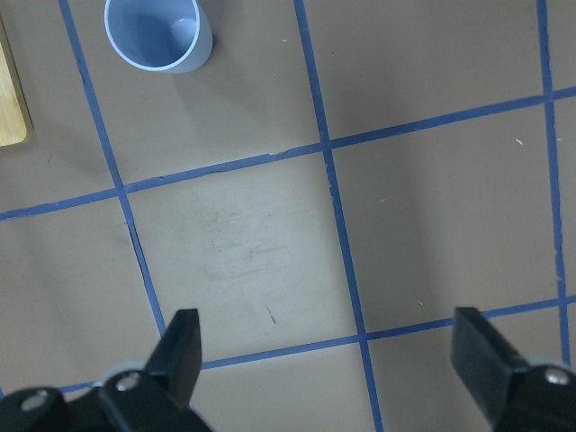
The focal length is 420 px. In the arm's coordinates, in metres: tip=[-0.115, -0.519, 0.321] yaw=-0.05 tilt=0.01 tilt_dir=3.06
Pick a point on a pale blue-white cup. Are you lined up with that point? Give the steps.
Pale blue-white cup: at (158, 35)
Going straight down, the gripper lands at: (315, 190)
Gap right in the picture ≈ -0.159 m
Gap up in the picture ≈ 0.164 m
Picture right, in the arm's axes = (cos(yaw), sin(yaw)) = (cos(-0.05), sin(-0.05)) = (0.999, -0.050)
Picture up, in the arm's axes = (-sin(yaw), cos(yaw)) = (0.050, 0.999)
Move = gap right × picture right + gap up × picture up = -0.159 × (0.999, -0.050) + 0.164 × (0.050, 0.999) = (-0.151, 0.172) m
Goal = tip + move = (-0.115, -0.519) + (-0.151, 0.172) = (-0.266, -0.347) m
Length of the move = √((-0.151)² + 0.172²) = 0.229 m
Lined up (within 0.02 m)? 0.229 ≥ 0.02, so no
